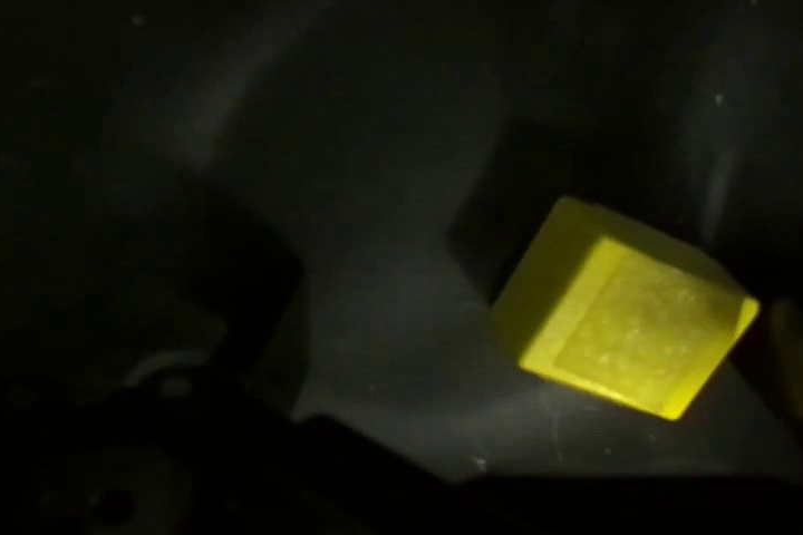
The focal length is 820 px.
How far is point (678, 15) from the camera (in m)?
0.135
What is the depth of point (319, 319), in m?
0.154
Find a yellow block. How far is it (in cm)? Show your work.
Pixel: (625, 315)
Edges: (518, 267), (723, 359)
Size in the image = sqrt((723 - 518)^2 + (359 - 267)^2) = 225 px
Real size ≈ 3.9 cm
Depth = focal length * real size / size in the image = 820 * 3.9 / 225 = 14.2 cm
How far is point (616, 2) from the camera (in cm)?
13.4
